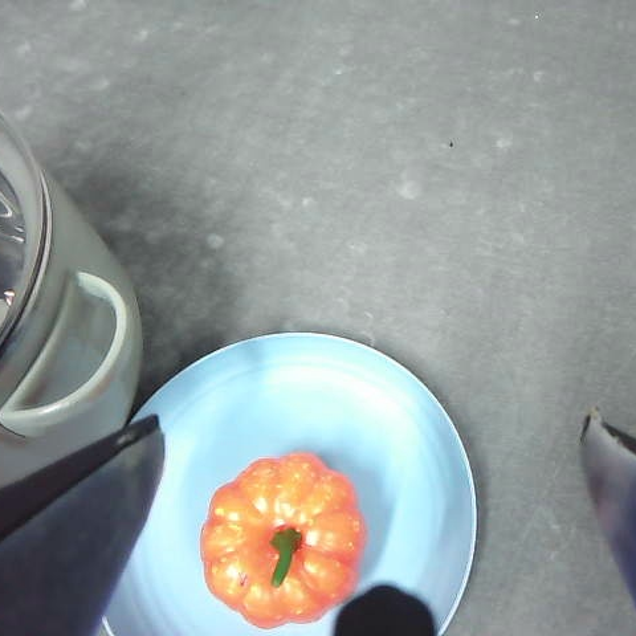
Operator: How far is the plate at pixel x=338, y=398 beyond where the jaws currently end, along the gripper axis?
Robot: 20.2 cm
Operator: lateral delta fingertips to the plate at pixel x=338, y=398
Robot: 2.1 cm to the left
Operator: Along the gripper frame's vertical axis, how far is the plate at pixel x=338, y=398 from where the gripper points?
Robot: 10.4 cm down
